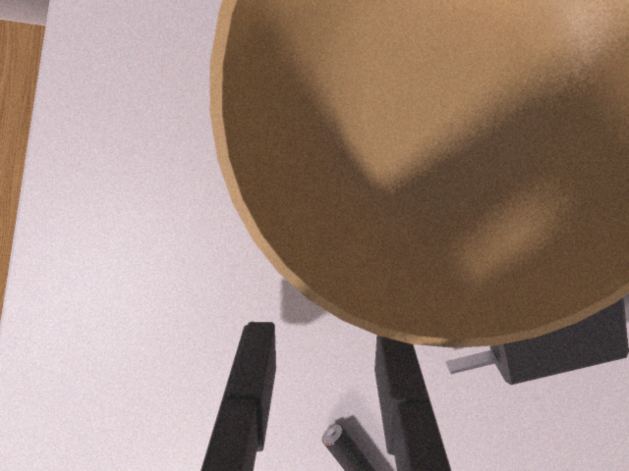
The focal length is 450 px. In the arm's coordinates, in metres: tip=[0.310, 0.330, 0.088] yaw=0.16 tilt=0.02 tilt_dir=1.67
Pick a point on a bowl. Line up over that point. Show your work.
Bowl: pixel (431, 158)
Where the gripper would land: (325, 320)
Gap right in the picture ≈ 0.035 m
Gap up in the picture ≈ 0.065 m
Picture right, in the arm's axes = (cos(yaw), sin(yaw)) = (cos(0.16), sin(0.16)) = (0.987, 0.159)
Picture up, in the arm's axes = (-sin(yaw), cos(yaw)) = (-0.159, 0.987)
Move = gap right × picture right + gap up × picture up = 0.035 × (0.987, 0.159) + 0.065 × (-0.159, 0.987) = (0.024, 0.070) m
Target = tip + move = (0.310, 0.330) + (0.024, 0.070) = (0.334, 0.400) m
Length of the move = √(0.024² + 0.070²) = 0.074 m
Lined up to begin with (within 0.02 m)? 0.074 ≥ 0.02, so no
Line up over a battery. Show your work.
Battery: pixel (345, 449)
Where the gripper would land: (325, 320)
Gap right in the picture ≈ 0.009 m
Gap up in the picture ≈ -0.055 m
Picture right, in the arm's axes = (cos(yaw), sin(yaw)) = (cos(0.16), sin(0.16)) = (0.987, 0.159)
Picture up, in the arm's axes = (-sin(yaw), cos(yaw)) = (-0.159, 0.987)
Move = gap right × picture right + gap up × picture up = 0.009 × (0.987, 0.159) + (-0.055) × (-0.159, 0.987) = (0.018, -0.053) m
Target = tip + move = (0.310, 0.330) + (0.018, -0.053) = (0.328, 0.277) m
Length of the move = √(0.018² + (-0.053)²) = 0.056 m
Lined up to begin with (within 0.02 m)? 0.056 ≥ 0.02, so no
